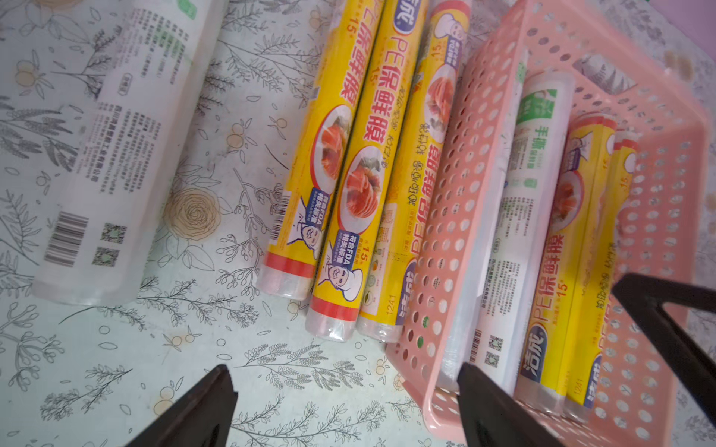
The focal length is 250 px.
| the point at (339, 392) behind the point at (165, 37) (depth) | 0.066 m. |
| measured depth of the point at (339, 90) | 0.192 m. |
| the point at (512, 253) / the point at (414, 51) distance | 0.189 m. |
| the point at (574, 105) to the point at (339, 392) straight line | 0.382 m. |
| measured depth of the point at (512, 253) | 0.229 m. |
| the point at (529, 36) camera distance | 0.234 m. |
| nearer of the point at (414, 51) and the point at (574, 105) | The point at (414, 51). |
| the point at (529, 36) ↔ the point at (339, 90) distance | 0.194 m. |
